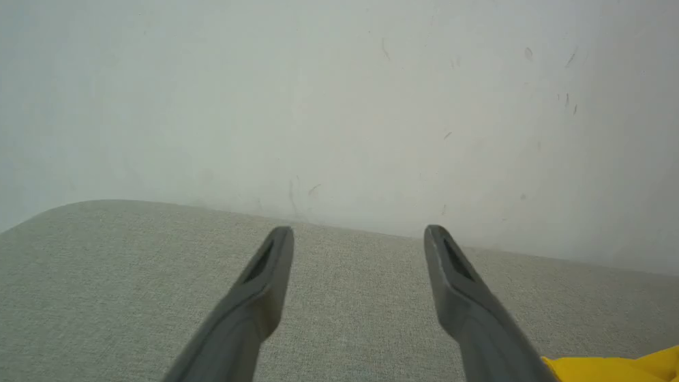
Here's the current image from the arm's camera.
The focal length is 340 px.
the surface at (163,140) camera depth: 565 mm.
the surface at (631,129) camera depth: 475 mm.
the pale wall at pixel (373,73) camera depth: 485 mm.
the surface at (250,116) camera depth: 533 mm.
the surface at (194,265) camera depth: 347 mm.
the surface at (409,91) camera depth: 489 mm.
